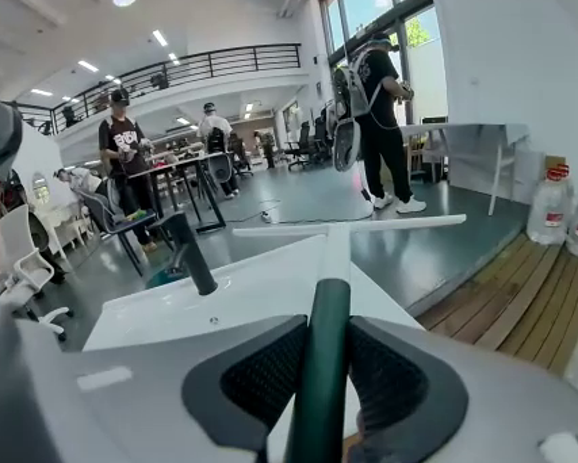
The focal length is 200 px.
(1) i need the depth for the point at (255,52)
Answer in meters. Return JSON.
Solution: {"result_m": 4.63}
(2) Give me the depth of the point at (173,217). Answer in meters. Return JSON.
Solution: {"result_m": 0.36}
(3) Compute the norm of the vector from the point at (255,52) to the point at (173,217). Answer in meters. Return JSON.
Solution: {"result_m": 6.66}
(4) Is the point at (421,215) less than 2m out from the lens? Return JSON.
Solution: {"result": true}
